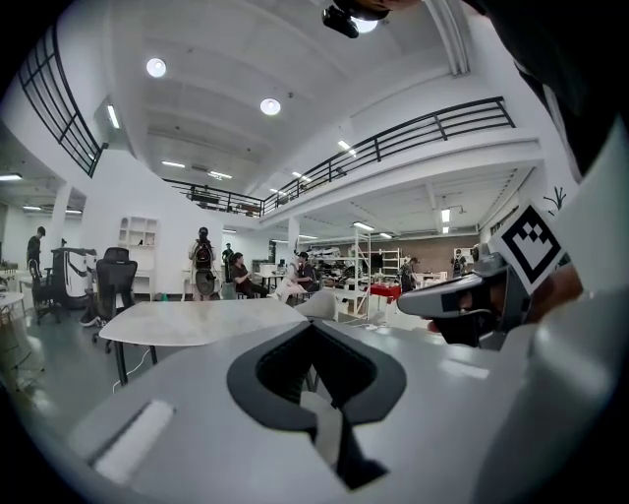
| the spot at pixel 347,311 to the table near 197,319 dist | 2.9 meters. |
